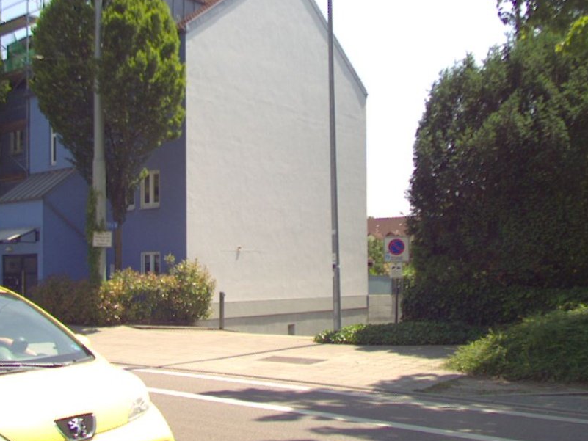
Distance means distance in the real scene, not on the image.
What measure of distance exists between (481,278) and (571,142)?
3246mm

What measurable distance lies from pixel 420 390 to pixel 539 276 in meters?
6.53

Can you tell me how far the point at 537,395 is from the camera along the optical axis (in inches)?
381

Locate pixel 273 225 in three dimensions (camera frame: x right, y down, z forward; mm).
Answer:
(-807, 201, 27302)

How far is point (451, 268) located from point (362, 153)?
665 inches

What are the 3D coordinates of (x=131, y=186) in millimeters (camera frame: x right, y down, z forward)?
(-4941, -1020, 21787)

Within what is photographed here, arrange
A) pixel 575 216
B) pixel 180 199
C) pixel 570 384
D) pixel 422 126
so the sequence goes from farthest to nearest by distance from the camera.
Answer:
pixel 180 199 → pixel 422 126 → pixel 575 216 → pixel 570 384

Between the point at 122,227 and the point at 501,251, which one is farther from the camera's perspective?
the point at 122,227

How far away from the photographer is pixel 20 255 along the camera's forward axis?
24578 millimetres

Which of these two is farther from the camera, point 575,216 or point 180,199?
point 180,199

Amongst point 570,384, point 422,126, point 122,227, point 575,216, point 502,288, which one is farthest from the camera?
point 122,227

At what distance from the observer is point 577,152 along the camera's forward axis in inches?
597

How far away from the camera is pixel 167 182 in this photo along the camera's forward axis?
2402cm

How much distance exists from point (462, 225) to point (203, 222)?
10.2m

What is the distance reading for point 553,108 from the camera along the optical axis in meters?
15.2

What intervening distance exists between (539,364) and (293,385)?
3607mm

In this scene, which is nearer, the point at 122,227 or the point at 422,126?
the point at 422,126

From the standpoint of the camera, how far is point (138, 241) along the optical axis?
24.8 metres

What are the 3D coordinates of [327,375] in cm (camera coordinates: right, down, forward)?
(51, 235, 1150)

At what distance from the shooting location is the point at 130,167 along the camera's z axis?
21.5m

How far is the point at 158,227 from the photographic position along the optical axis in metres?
24.2

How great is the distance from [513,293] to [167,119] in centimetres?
1295

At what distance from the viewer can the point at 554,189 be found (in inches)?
598
